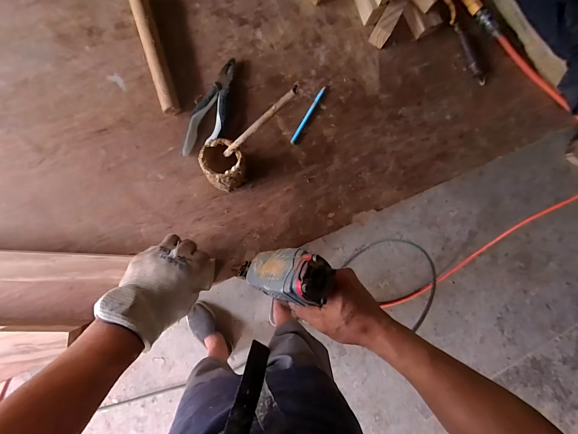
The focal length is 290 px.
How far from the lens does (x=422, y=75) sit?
0.610 m

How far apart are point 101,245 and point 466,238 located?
1685 millimetres

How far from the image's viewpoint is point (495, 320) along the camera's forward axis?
1635mm

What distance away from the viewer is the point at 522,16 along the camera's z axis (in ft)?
2.056

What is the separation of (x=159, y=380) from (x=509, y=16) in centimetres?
169.4

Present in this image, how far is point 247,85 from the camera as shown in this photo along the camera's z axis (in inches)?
21.75

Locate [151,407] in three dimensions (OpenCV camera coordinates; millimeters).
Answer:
(-596, 824, 1261)

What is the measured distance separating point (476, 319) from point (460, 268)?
29.8 centimetres

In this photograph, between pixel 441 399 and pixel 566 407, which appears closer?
pixel 441 399

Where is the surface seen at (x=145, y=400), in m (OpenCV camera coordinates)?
(-0.628, 0.801, 1.270)

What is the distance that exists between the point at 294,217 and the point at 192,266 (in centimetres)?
22.1

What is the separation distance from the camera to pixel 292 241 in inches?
21.48

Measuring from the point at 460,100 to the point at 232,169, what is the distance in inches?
20.44

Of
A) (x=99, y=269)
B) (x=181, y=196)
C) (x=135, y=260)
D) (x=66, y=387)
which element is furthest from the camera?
(x=181, y=196)

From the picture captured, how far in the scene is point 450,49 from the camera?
24.47 inches

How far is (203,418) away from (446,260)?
1.444m

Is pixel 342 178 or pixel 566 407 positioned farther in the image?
pixel 566 407

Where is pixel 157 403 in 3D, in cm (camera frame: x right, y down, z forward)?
(-57.0, 80.7, 126.2)

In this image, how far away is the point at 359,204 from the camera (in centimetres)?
56.1

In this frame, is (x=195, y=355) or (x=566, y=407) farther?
(x=566, y=407)

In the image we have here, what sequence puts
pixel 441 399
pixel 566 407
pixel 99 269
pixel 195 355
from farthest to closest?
pixel 566 407, pixel 195 355, pixel 99 269, pixel 441 399

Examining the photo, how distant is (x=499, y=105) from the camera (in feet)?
2.059

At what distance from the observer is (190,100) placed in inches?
21.14
